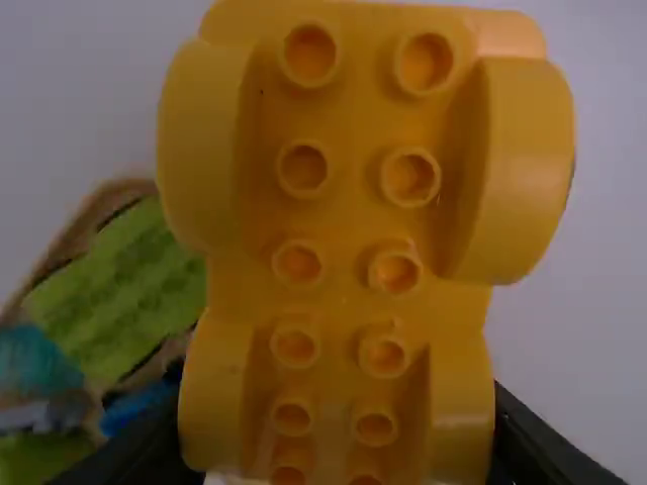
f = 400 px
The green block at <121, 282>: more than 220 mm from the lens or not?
No.
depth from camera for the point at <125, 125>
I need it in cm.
18.3 cm.
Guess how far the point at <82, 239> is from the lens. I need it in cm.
18.4 cm.
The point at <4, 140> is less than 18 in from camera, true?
Yes.
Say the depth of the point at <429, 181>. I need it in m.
0.063 m.
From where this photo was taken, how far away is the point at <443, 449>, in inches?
2.7 in.
